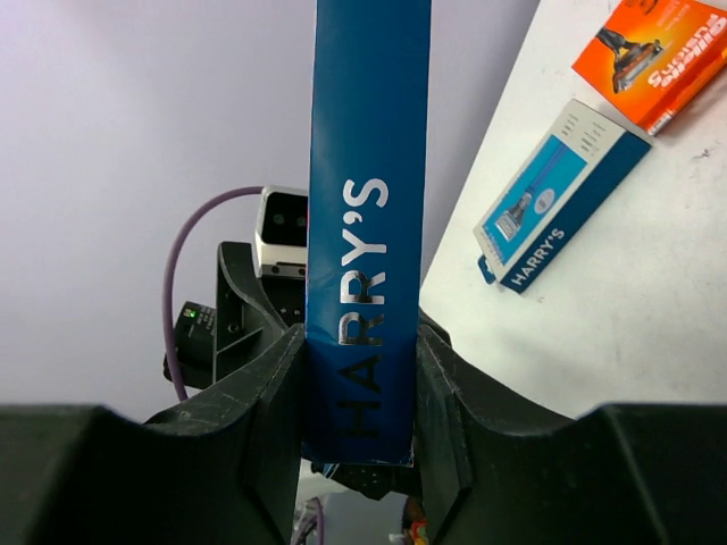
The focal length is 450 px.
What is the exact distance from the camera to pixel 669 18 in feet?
1.335

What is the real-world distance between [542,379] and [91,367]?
2.275 feet

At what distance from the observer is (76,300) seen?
705 mm

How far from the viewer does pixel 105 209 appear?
0.679m

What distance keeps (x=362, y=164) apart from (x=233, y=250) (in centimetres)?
18.8

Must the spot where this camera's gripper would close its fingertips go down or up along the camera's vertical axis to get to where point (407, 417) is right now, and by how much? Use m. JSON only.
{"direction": "down", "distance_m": 0.023}

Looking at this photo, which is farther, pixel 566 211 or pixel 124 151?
pixel 124 151

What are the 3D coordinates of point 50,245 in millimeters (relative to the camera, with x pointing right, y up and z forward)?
(-475, 39, 676)

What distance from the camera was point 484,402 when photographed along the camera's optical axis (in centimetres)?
8.1

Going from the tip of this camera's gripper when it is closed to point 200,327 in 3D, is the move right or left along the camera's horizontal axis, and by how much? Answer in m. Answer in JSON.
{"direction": "left", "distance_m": 0.122}

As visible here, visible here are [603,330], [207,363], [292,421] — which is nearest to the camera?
[292,421]

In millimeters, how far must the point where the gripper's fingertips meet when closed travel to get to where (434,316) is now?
523

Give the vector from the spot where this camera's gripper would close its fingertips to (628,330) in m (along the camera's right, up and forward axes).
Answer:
(0.216, -0.029, 0.205)

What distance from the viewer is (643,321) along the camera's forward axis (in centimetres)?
34.5

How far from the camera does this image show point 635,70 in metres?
0.423

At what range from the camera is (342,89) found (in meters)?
0.125

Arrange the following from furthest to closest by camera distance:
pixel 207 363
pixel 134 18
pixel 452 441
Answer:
pixel 134 18 → pixel 207 363 → pixel 452 441

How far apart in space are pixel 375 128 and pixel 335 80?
18mm

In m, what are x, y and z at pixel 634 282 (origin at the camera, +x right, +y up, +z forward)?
(0.226, -0.009, 0.366)

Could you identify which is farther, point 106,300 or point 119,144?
point 106,300

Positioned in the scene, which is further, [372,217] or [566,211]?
[566,211]

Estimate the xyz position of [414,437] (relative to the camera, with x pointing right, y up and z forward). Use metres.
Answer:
(0.015, -0.047, 0.126)

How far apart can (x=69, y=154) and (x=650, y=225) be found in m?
0.740

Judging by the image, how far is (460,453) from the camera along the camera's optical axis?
69mm

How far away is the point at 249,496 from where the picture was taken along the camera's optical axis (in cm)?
7.0

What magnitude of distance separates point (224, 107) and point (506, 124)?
428 mm

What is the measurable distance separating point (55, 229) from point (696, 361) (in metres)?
0.796
